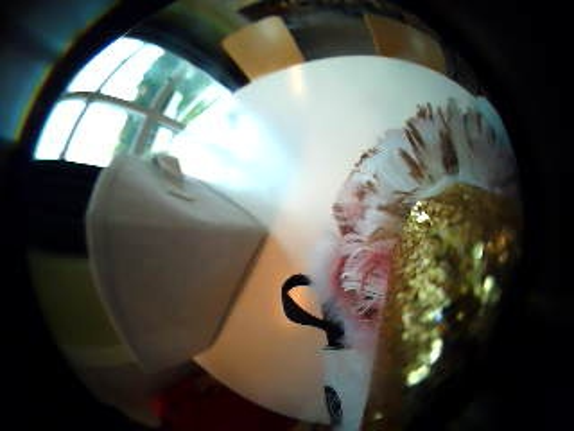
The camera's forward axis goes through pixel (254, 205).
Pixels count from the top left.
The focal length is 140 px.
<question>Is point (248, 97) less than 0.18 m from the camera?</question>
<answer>Nope</answer>
